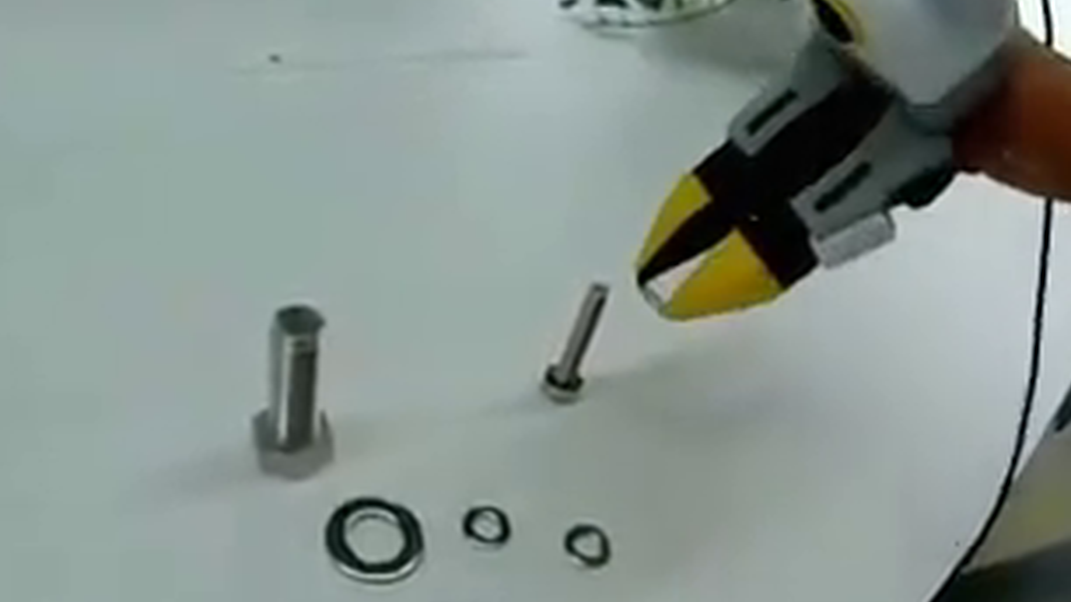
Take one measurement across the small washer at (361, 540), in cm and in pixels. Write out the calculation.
Physical span ~ 3.5 cm
Endpoints: (327, 540), (421, 540)
Apparent span = 421 - 327 = 94 px
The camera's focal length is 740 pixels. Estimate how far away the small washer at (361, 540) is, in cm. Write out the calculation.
Distance from the camera = focal length * physical span / apparent span = 740 * 3.5 / 94 = 27.6 cm
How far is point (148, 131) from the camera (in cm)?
45.9
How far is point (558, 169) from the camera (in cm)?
51.5
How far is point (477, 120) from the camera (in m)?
0.552
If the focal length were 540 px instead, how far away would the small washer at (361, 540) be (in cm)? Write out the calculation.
Distance from the camera = focal length * physical span / apparent span = 540 * 3.5 / 94 = 20.1 cm
